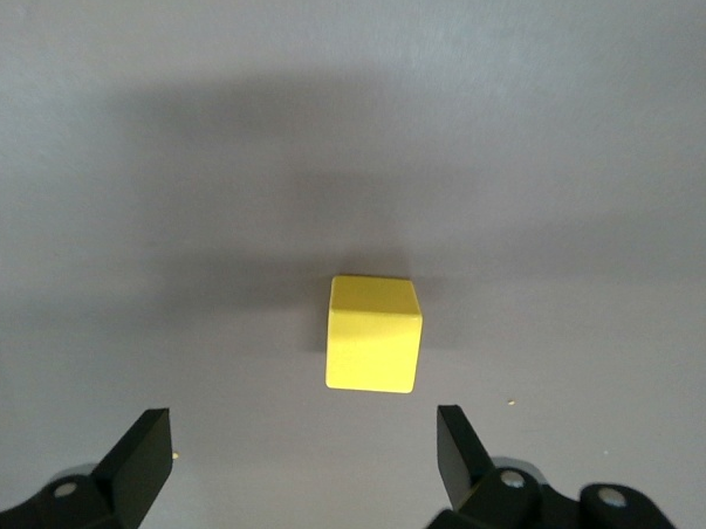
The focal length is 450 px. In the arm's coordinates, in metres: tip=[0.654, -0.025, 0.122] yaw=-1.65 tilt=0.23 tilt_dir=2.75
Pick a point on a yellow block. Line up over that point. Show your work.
Yellow block: pixel (374, 311)
Spot straight below the gripper: (326, 293)
Gap right in the image ≈ 0.027 m
Gap up in the image ≈ 0.000 m
Image right, in the arm's axes = (cos(yaw), sin(yaw)) = (cos(-1.65), sin(-1.65)) = (-0.079, -0.997)
Image up, in the arm's axes = (-sin(yaw), cos(yaw)) = (0.997, -0.079)
Move = gap right · image right + gap up · image up = 0.027 · (-0.079, -0.997) + 0.000 · (0.997, -0.079) = (-0.002, -0.027) m
Goal = tip + move = (0.654, -0.025) + (-0.002, -0.027) = (0.652, -0.052) m
Distance to move = √((-0.002)² + (-0.027)²) = 0.027 m
Lined up before moving (within 0.02 m)? 0.027 ≥ 0.02, so no
